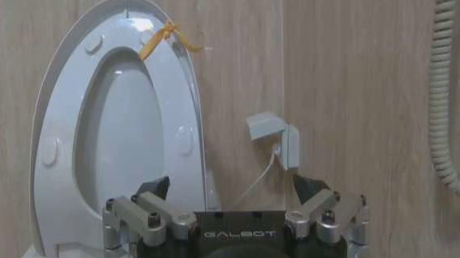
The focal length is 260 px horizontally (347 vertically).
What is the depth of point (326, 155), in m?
0.633
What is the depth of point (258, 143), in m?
0.947
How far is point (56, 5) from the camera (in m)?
0.862
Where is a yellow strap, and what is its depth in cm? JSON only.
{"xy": [164, 33], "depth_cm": 60.3}
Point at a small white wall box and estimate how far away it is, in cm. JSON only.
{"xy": [263, 125], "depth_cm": 81.9}
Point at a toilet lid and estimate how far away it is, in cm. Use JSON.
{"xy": [118, 125], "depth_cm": 62.6}
